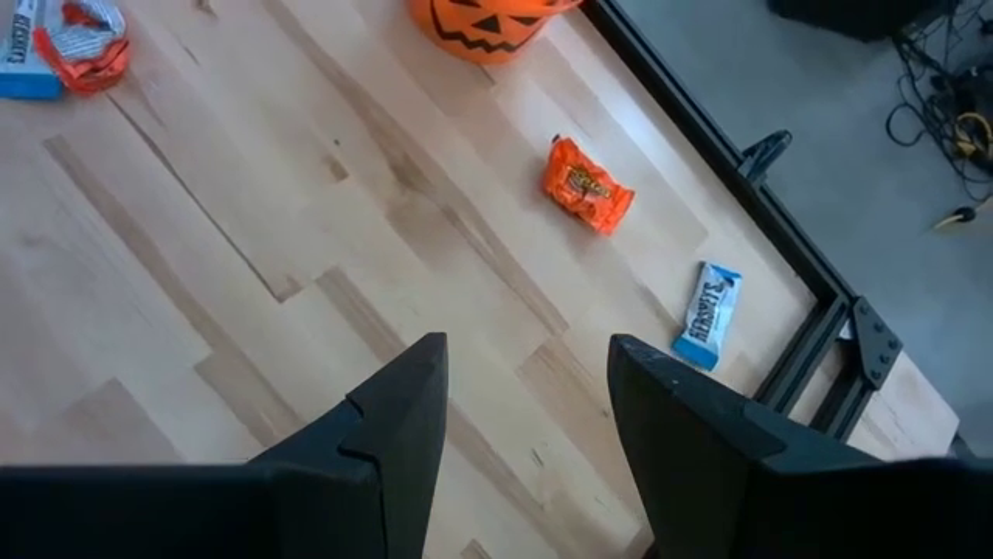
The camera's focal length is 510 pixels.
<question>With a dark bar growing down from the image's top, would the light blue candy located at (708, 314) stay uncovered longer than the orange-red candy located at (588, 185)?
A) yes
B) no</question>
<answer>A</answer>
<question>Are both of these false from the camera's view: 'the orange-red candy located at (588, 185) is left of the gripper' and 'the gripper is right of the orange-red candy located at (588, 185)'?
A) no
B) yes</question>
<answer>B</answer>
